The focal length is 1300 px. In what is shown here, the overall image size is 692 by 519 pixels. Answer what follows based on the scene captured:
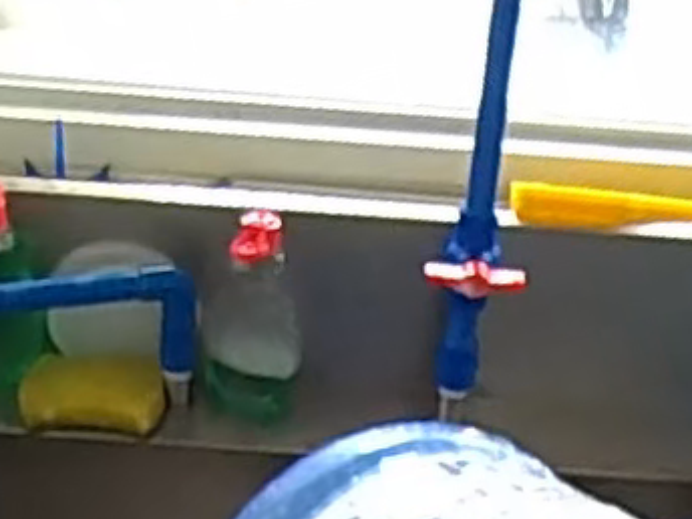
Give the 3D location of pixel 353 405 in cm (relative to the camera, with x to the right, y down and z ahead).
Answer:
(0.5, 10.6, 94.7)

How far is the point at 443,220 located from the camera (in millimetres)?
927

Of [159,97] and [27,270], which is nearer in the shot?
[27,270]

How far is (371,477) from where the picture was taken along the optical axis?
65.6 centimetres

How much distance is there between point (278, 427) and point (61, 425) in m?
0.157

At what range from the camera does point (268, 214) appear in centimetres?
88.5

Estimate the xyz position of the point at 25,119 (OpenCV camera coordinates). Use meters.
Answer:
(-0.238, -0.104, 0.953)

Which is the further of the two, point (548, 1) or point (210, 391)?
point (548, 1)

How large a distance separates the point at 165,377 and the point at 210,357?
36 millimetres

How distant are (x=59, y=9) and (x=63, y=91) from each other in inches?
13.32

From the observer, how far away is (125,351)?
936mm

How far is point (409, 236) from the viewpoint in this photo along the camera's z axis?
933mm

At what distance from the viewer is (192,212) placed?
0.917 meters

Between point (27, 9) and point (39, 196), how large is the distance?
0.421 metres

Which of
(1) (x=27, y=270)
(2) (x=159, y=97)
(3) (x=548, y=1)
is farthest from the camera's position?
(3) (x=548, y=1)

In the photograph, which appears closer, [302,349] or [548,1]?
[302,349]

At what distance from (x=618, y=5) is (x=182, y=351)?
5.043 ft

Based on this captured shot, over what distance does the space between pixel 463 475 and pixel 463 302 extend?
267 millimetres

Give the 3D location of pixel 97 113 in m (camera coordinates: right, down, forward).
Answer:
(-0.187, -0.110, 0.969)

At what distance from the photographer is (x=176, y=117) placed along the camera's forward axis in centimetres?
98.2

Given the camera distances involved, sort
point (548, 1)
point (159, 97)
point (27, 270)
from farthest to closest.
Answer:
point (548, 1)
point (159, 97)
point (27, 270)

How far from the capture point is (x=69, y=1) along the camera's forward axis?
130.4cm

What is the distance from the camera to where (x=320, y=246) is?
3.018 feet
